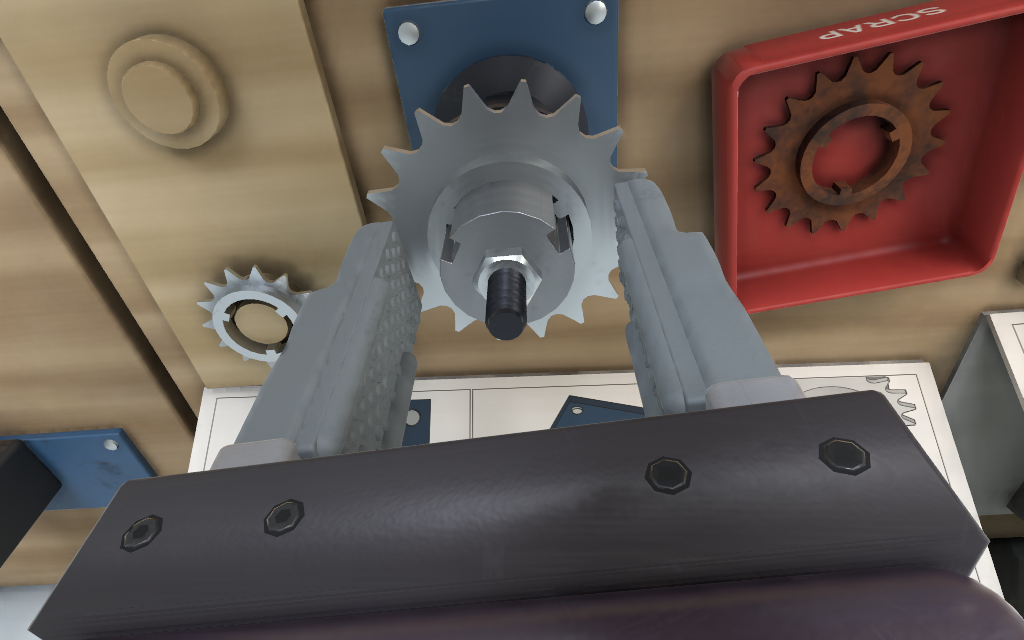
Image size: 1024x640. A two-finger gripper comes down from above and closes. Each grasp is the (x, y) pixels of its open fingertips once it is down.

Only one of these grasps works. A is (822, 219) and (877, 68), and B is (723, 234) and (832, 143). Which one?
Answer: A

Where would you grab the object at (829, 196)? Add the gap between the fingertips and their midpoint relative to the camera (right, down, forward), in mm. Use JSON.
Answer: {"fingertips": [[786, 211], [914, 82]], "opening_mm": 67, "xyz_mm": [146, -74, 249]}

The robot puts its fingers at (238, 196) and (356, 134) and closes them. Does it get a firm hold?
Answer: No

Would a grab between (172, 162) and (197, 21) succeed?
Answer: Yes

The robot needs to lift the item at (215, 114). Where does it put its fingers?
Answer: [[107, 10], [230, 161]]

